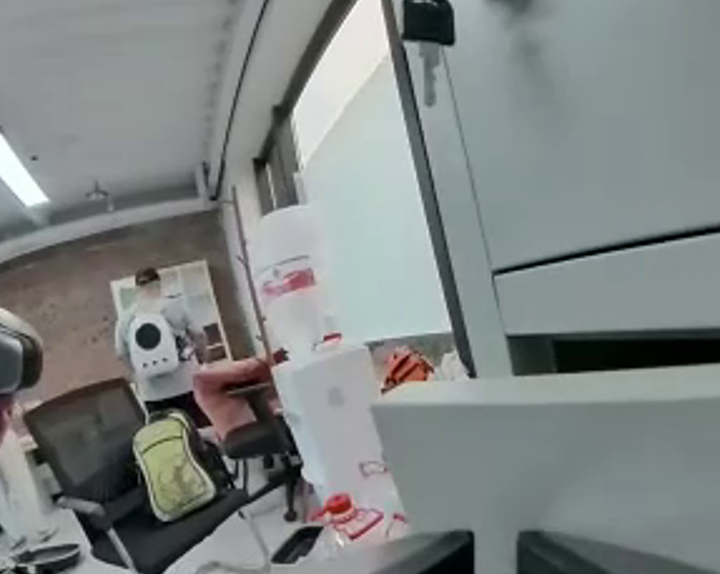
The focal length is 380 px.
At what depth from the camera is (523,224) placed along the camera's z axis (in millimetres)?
147

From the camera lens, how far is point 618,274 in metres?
0.110

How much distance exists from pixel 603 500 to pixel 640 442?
20 mm

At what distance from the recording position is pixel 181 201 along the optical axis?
420.0 centimetres

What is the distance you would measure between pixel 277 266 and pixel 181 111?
9.012 feet

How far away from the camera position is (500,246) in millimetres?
161

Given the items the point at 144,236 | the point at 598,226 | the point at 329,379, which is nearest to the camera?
the point at 598,226

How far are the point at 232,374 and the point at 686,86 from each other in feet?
7.568

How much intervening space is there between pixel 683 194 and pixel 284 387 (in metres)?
1.294

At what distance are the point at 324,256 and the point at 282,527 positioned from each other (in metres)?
1.278

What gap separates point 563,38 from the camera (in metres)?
0.114

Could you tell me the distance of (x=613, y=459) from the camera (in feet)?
0.240

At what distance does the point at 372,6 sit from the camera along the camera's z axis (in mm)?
1742

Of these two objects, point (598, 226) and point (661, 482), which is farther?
point (598, 226)

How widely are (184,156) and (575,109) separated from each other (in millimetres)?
4565

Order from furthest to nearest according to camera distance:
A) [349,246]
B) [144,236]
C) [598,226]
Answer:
[144,236] > [349,246] > [598,226]

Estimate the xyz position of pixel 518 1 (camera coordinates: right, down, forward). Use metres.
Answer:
(0.053, -0.117, 0.128)

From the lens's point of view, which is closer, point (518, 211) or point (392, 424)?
point (392, 424)

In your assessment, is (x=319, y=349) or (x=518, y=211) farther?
(x=319, y=349)

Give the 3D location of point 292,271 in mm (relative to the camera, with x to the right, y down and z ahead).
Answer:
(-221, -50, 1299)

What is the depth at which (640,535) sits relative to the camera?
66mm

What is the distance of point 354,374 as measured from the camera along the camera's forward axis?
3.988 feet

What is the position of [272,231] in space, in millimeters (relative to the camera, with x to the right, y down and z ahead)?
(-295, -185, 1336)
